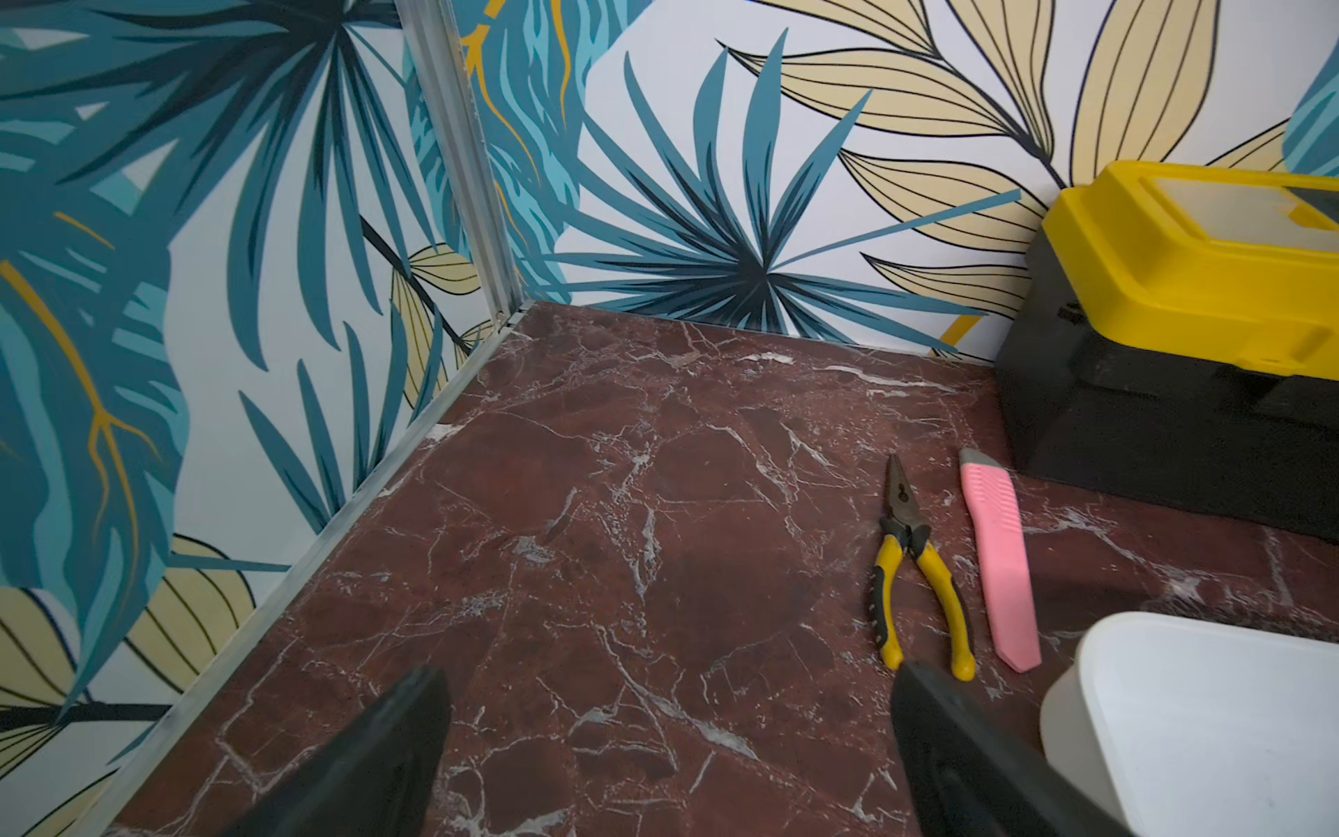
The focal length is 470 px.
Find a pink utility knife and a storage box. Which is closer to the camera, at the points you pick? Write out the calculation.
Pink utility knife: pixel (987, 486), depth ~ 35.2 cm
Storage box: pixel (1169, 358), depth ~ 26.8 cm
Comparison: 26.8 < 35.2
Closer: storage box
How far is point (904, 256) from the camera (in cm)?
45.5
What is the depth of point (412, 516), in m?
0.360
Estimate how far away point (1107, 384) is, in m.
0.290
